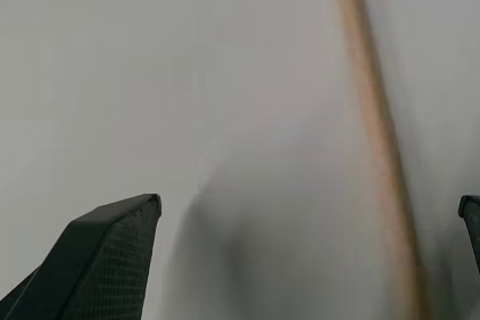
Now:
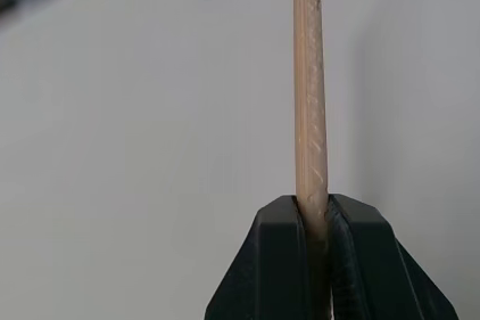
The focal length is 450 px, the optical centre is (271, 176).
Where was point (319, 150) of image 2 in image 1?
moved
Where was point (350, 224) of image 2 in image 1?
on the gripper
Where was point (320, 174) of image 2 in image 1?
moved
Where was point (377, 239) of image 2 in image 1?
on the gripper
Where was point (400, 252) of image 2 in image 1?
on the gripper
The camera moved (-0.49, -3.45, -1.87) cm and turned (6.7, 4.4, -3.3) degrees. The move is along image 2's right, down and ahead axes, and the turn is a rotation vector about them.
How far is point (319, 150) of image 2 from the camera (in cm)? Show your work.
Match in image 1: it moved, so can't triangulate
Depth ≈ 9.1 cm
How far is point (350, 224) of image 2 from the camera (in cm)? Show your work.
Match in image 1: it moves with the camera, so can't triangulate
Depth ≈ 7.4 cm
